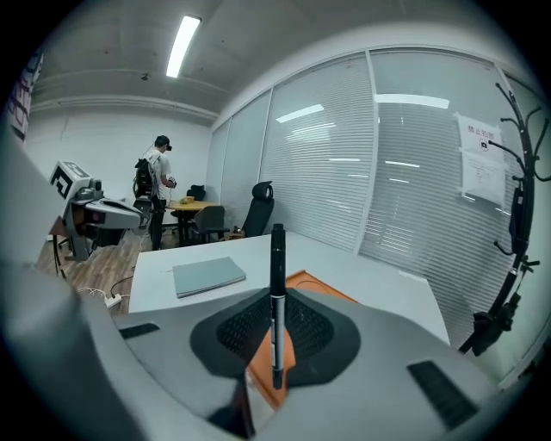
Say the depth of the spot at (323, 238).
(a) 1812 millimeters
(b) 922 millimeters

b

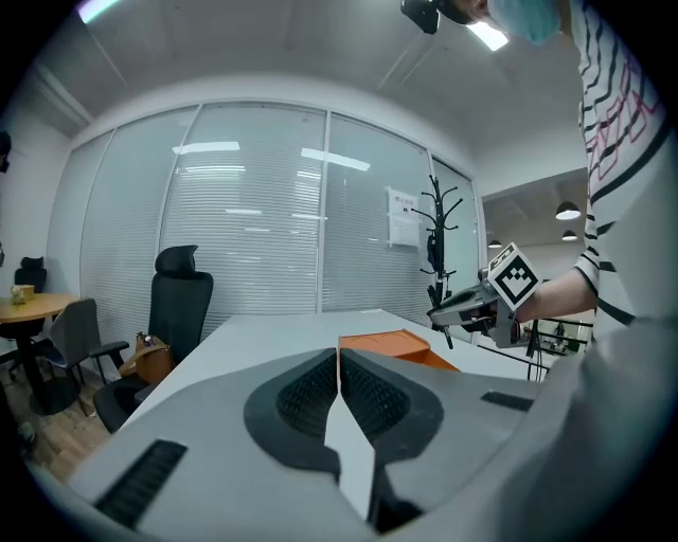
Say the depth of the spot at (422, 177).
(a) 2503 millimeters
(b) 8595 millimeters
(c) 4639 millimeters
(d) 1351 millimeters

d

